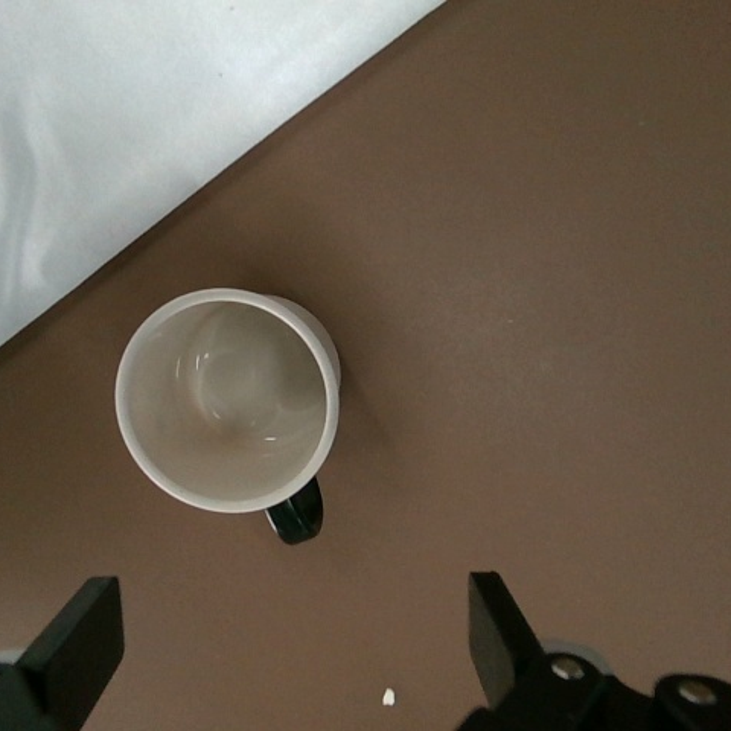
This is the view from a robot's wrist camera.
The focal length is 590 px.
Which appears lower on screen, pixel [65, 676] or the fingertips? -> Pixel [65, 676]
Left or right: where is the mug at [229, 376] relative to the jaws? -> Left
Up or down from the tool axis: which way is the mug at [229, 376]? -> Up
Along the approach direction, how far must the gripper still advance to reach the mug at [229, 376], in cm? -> Approx. 17.3 centimetres
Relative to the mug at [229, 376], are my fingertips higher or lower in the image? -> Lower
